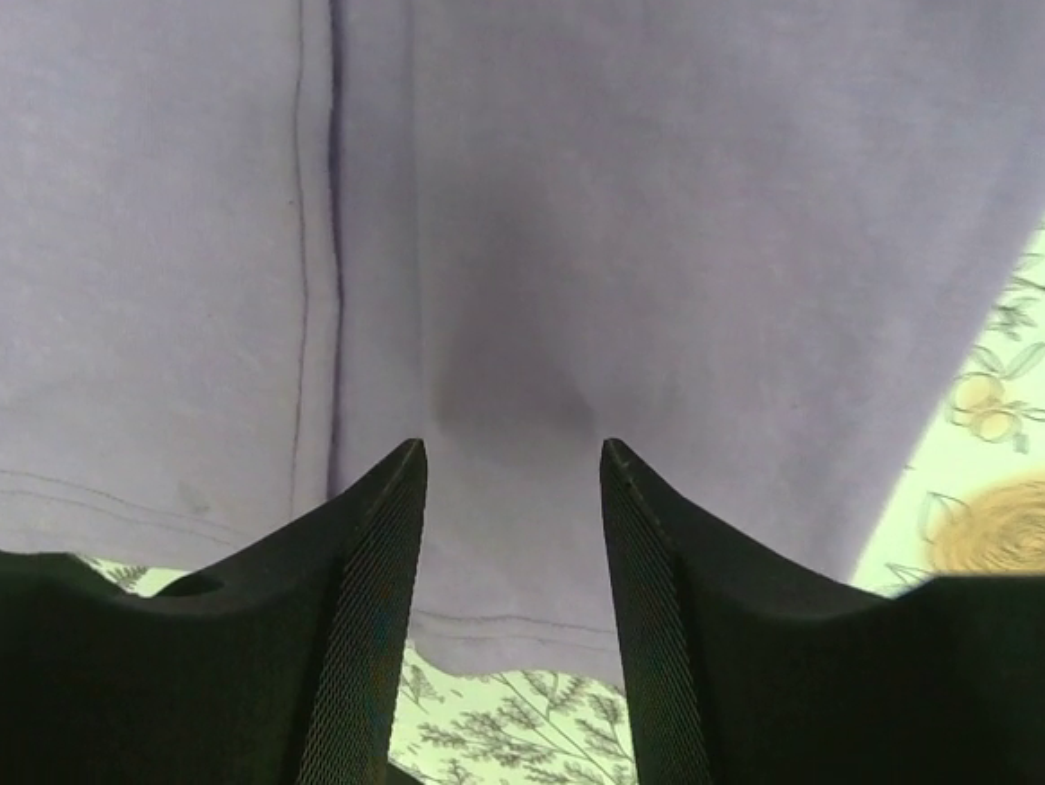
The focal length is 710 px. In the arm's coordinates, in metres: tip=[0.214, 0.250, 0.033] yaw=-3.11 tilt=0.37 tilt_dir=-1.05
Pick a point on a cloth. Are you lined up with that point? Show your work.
Cloth: at (693, 191)
Going straight down, the gripper lands at: (528, 397)
Error right in the image ≈ 0.032 m
Error up in the image ≈ 0.052 m
Image right, in the arm's axes = (cos(yaw), sin(yaw)) = (cos(-3.11), sin(-3.11)) = (-1.000, -0.032)
Image up, in the arm's axes = (-sin(yaw), cos(yaw)) = (0.032, -1.000)
Move = error right × image right + error up × image up = 0.032 × (-1.000, -0.032) + 0.052 × (0.032, -1.000) = (-0.030, -0.053) m
Goal = tip + move = (0.214, 0.250) + (-0.030, -0.053) = (0.184, 0.197) m
Length of the move = √((-0.030)² + (-0.053)²) = 0.061 m
Lined up (within 0.02 m)? 0.061 ≥ 0.02, so no
